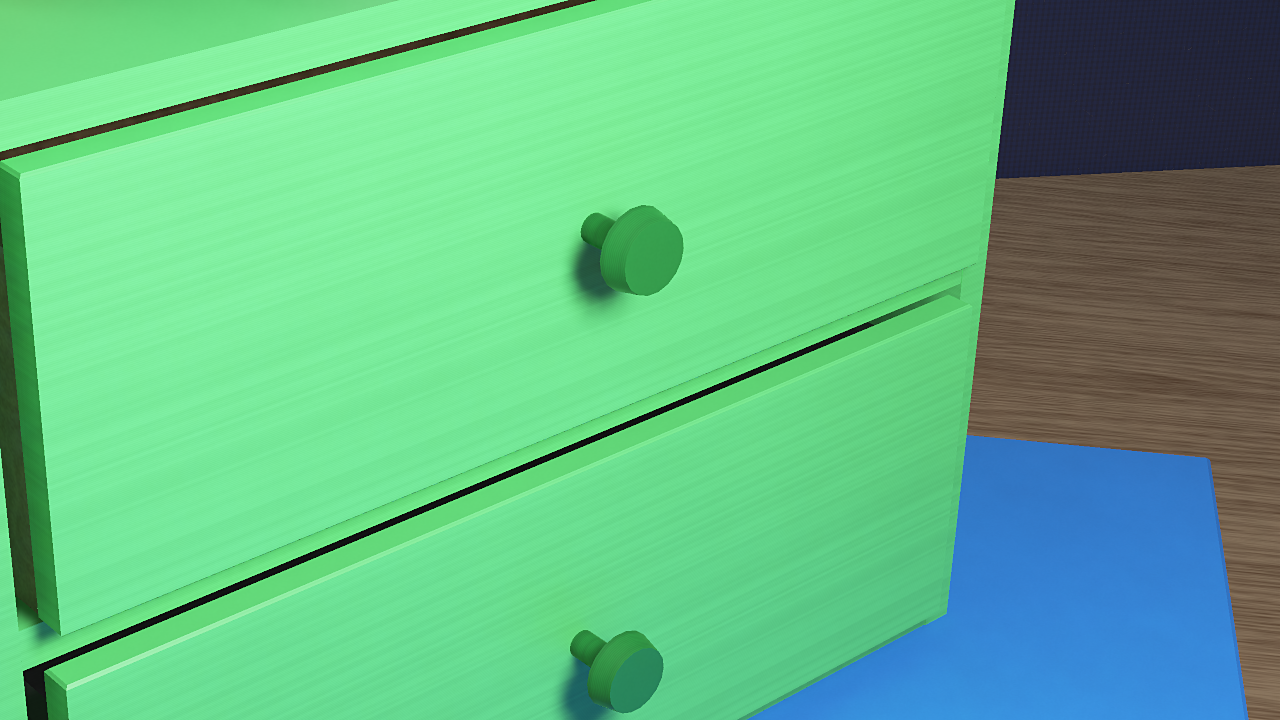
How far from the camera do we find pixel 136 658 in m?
0.687

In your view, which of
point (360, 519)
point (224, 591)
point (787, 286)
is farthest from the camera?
point (224, 591)

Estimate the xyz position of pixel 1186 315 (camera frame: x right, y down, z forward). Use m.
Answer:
(0.700, -0.057, 3.125)

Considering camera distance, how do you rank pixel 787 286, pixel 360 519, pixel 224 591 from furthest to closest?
pixel 224 591, pixel 787 286, pixel 360 519

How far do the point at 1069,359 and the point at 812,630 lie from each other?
7.043 ft

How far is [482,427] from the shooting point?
0.748m

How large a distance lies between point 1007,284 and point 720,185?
2.448 meters

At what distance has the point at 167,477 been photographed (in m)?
0.669

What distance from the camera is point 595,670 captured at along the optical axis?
797 mm

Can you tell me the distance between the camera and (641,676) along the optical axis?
803 millimetres

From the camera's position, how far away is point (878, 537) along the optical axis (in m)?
0.919

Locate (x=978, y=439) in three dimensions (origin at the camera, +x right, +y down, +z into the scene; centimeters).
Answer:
(15.6, 3.7, 112.4)

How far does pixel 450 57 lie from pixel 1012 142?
9.372 feet

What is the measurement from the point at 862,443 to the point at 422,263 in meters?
0.241

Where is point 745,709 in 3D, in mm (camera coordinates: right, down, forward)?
(39, 129, 901)

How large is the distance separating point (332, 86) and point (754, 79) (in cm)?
16.6

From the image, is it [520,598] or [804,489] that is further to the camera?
[804,489]

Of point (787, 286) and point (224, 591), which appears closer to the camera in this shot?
point (787, 286)

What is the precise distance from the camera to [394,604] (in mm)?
750

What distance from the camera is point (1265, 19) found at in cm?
345.8

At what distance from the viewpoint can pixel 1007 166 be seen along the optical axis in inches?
137.32

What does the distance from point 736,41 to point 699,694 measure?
0.816 feet
